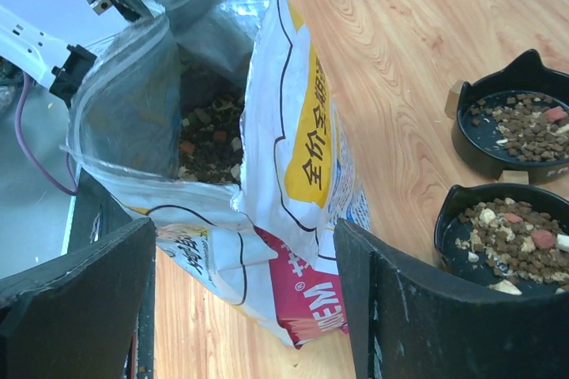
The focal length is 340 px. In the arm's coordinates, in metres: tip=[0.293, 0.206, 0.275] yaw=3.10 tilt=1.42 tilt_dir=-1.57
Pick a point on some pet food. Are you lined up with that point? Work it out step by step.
Pet food: at (528, 248)
Spot straight below the gripper: (312, 323)
Error right in the image ~ 0.204 m
Error up in the image ~ 0.048 m
Image right, in the arm's axes = (cos(yaw), sin(yaw)) = (cos(3.10), sin(3.10)) = (-0.999, 0.042)
Image up, in the arm's axes = (-sin(yaw), cos(yaw)) = (-0.042, -0.999)
Move = error right * image right + error up * image up = 0.204 * (-0.999, 0.042) + 0.048 * (-0.042, -0.999) = (-0.206, -0.039) m
Goal = tip + move = (0.293, 0.206) + (-0.206, -0.039) = (0.087, 0.167) m
Length of the move = sqrt((-0.206)**2 + (-0.039)**2) = 0.210 m
Lined up (within 0.02 m)? 0.210 >= 0.02, so no
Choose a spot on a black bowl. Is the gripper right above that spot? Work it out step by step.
Black bowl: at (525, 76)
Spot straight below the gripper: (312, 323)
Error right in the image ~ 0.267 m
Error up in the image ~ 0.239 m
Image right, in the arm's axes = (cos(yaw), sin(yaw)) = (cos(3.10), sin(3.10)) = (-0.999, 0.042)
Image up, in the arm's axes = (-sin(yaw), cos(yaw)) = (-0.042, -0.999)
Move = error right * image right + error up * image up = 0.267 * (-0.999, 0.042) + 0.239 * (-0.042, -0.999) = (-0.277, -0.228) m
Goal = tip + move = (0.293, 0.206) + (-0.277, -0.228) = (0.016, -0.022) m
Length of the move = sqrt((-0.277)**2 + (-0.228)**2) = 0.359 m
Lined up (within 0.02 m)? 0.359 >= 0.02, so no
